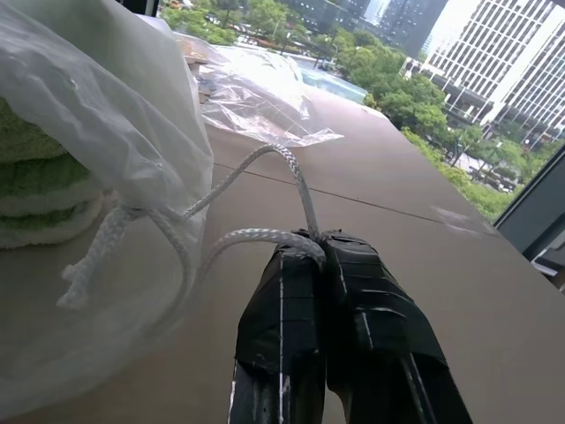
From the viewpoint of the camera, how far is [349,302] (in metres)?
0.063

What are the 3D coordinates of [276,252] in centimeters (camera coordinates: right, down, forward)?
(0.0, 0.9, 8.0)

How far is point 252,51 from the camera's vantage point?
0.402m

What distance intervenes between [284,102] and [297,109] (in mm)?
17

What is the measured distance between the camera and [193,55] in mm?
355

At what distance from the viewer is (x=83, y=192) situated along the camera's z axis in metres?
0.138

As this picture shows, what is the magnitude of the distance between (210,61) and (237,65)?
0.093ft

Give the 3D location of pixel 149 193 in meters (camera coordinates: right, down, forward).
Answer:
(-0.031, -0.004, 0.084)

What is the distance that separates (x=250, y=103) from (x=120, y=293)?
0.274m

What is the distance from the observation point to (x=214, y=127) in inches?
12.13

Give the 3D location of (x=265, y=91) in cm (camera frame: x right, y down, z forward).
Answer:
(-1.3, -12.4, 35.8)

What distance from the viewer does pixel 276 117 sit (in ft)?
1.172

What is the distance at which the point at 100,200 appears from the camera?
0.503ft

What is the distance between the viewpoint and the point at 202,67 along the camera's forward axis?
353mm

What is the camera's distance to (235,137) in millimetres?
306

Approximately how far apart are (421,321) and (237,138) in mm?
265
